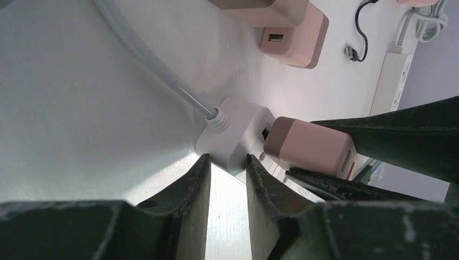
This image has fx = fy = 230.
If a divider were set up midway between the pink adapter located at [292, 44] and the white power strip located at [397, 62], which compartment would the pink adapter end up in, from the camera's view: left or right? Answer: left
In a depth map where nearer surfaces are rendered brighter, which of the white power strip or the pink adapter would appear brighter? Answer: the pink adapter
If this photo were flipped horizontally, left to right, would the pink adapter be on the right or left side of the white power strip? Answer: right
